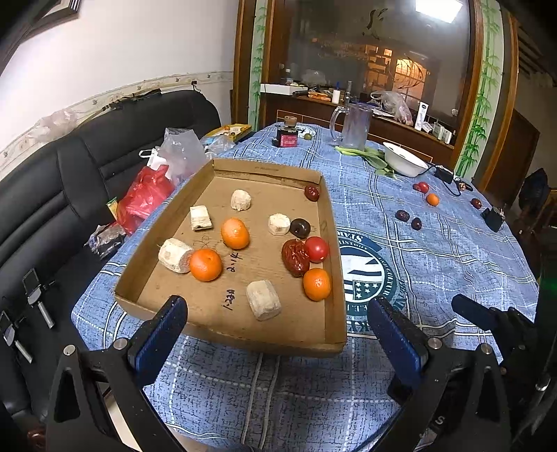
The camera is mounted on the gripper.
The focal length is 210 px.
Prompt: Could you estimate how far the shallow cardboard tray near column 223, row 334 is from the camera? I need it in mm.
Response: 141 mm

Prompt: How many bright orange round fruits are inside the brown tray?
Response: Three

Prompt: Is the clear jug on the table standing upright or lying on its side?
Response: Standing upright

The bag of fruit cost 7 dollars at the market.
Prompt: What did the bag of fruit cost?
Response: 7 dollars

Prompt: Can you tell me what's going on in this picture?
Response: A black gripper reaches over a table with a blue and white patterned cloth, where a brown tray holds assorted fruit and other items beside a black sofa.

Prompt: the depth at the spot at column 239, row 121? I need it in mm.
Response: 1471 mm

